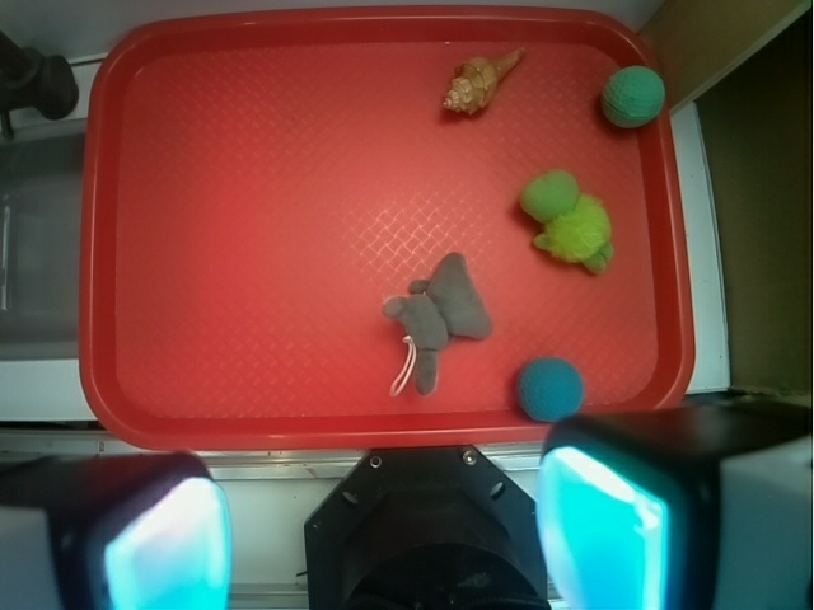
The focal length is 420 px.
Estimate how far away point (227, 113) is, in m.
0.29
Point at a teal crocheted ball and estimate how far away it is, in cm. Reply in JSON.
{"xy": [632, 97], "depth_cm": 26.7}
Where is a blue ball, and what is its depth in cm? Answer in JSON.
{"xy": [550, 388], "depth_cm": 26.5}
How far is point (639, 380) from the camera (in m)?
0.28
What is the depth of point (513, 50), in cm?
29.7
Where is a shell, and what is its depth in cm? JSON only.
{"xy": [480, 83], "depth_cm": 27.3}
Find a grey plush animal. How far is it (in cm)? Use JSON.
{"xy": [439, 314], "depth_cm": 25.5}
